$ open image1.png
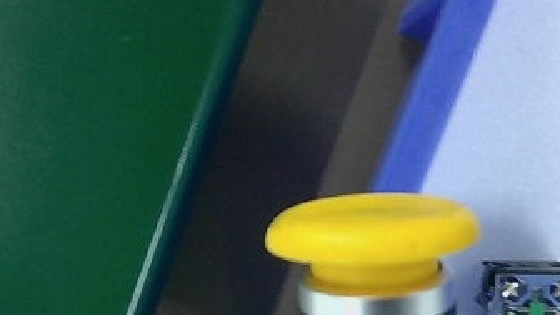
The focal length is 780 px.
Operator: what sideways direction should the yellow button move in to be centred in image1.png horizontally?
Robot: left
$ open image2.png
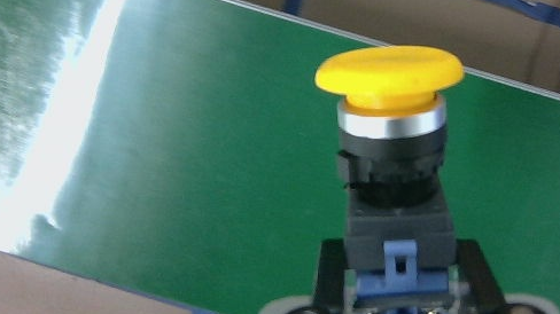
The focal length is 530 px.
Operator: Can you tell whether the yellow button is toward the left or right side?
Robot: right
